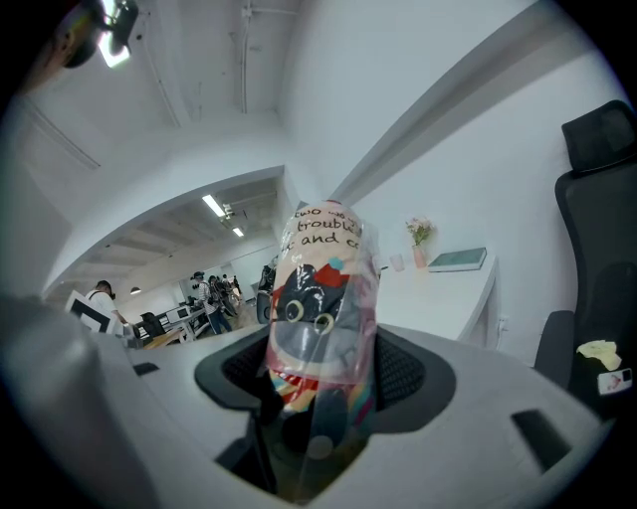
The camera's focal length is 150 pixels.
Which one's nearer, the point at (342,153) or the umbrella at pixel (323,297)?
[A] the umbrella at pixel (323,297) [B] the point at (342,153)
A
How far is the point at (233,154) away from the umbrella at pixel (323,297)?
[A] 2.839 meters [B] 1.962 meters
B
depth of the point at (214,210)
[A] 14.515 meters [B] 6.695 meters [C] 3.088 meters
C
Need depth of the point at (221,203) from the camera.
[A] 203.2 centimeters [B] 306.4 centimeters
B
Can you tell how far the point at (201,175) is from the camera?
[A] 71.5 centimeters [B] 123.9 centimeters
B
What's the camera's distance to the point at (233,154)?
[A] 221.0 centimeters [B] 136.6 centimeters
B
